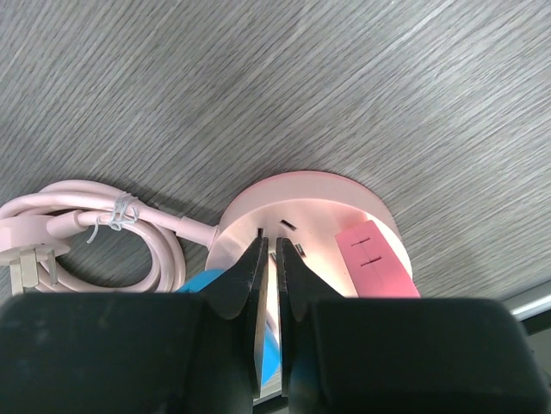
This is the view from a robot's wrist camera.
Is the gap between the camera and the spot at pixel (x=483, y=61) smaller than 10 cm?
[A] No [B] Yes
A
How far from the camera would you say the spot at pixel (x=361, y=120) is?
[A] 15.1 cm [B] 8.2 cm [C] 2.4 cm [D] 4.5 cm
A
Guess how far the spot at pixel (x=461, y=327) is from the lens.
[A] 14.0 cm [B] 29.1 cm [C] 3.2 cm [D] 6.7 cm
C
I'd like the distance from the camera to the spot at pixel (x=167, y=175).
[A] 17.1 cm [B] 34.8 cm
A
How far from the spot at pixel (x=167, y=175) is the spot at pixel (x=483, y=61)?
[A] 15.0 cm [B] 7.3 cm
A
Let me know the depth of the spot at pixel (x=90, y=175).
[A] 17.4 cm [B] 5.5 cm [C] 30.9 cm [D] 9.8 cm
A
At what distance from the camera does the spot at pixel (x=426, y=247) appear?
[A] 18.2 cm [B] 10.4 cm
A
